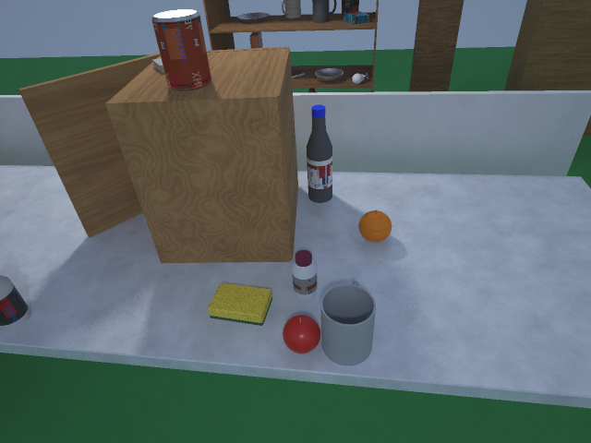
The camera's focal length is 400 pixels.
the depth at the sponge near (240, 304)?
710 mm
I want to know how far the bottle near (319, 159) is from the mug near (347, 337).
455 mm
how far pixel (319, 401) from the sponge near (240, 304)
804 mm
Answer this for the image: pixel (105, 198) closer to the camera than the mug near (347, 337)?
no
What depth would a depth sensor at the camera report for the bottle near (319, 159)?
920 mm
